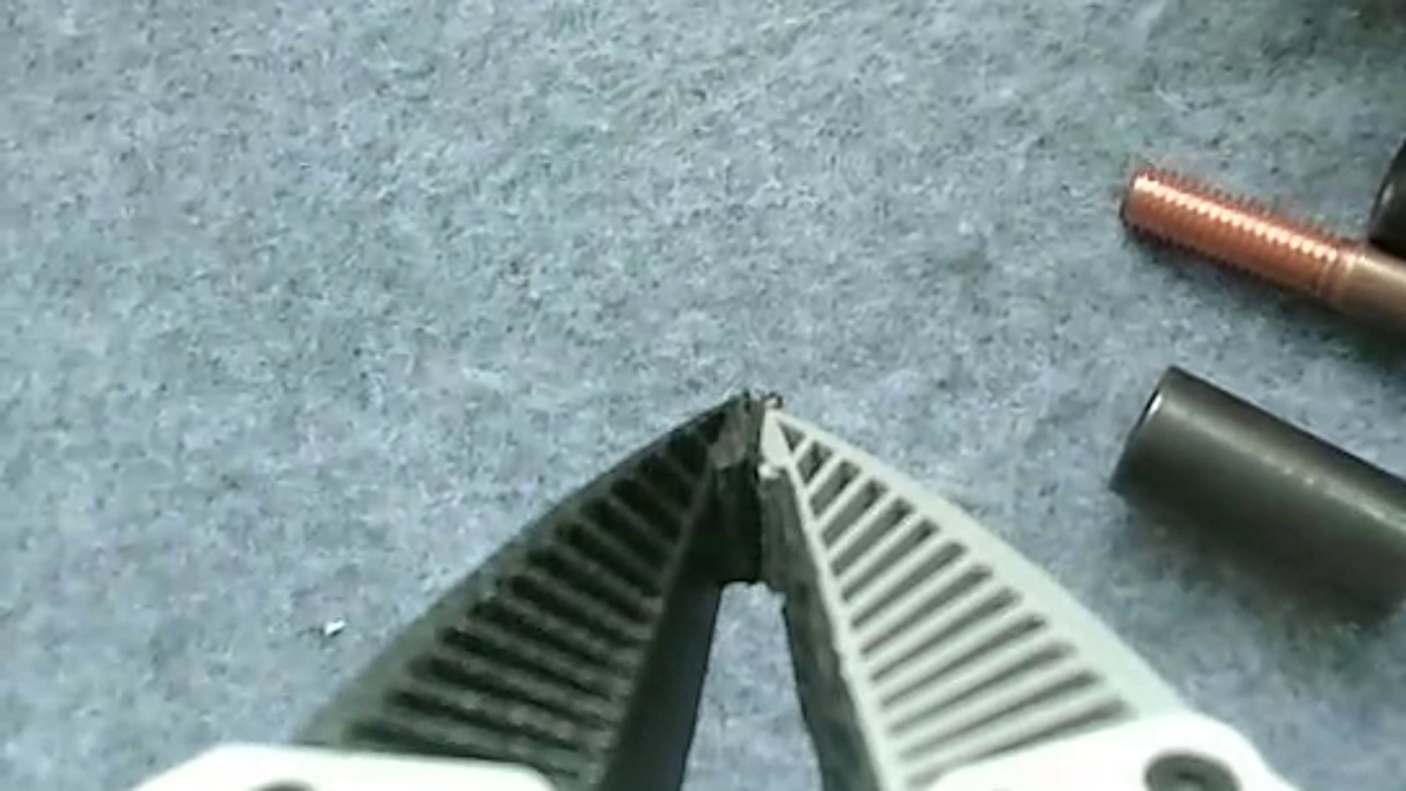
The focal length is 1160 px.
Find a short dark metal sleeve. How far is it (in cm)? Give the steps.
Position in the image: (1208, 458)
Opposite edges: (1252, 552), (1311, 434)
Size in pixels = √((1311 - 1252)² + (552 - 434)²) = 132 px
Real size ≈ 1.6 cm
Distance from the camera = focal length × real size / size in pixels = 1160 × 1.6 / 132 = 14.1 cm
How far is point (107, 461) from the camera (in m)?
0.19
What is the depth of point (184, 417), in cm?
18.9
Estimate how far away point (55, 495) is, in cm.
19.2
